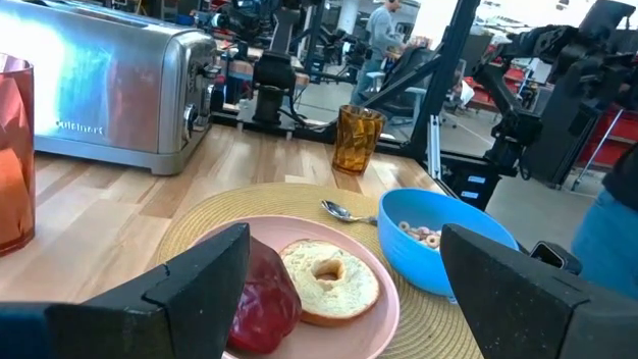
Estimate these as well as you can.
Question: depth of the spot at 384,321
Answer: 0.278 m

Question: For this image, is the camera closer to the spot at 575,51 or not, when compared with the spot at 141,332? Return a boolean.
Answer: False

Question: How far is the spot at 571,46 from where the picture was taken?
Answer: 0.640 m

Question: Tell me how far into the scene the spot at 7,141 sits, measured from the camera.
Answer: 0.252 m

Question: The spot at 50,187 and the spot at 380,146: which of them is farther from the lens?
Answer: The spot at 380,146

Question: Distance of the spot at 571,46 relative to the spot at 141,332?
Answer: 0.836 m

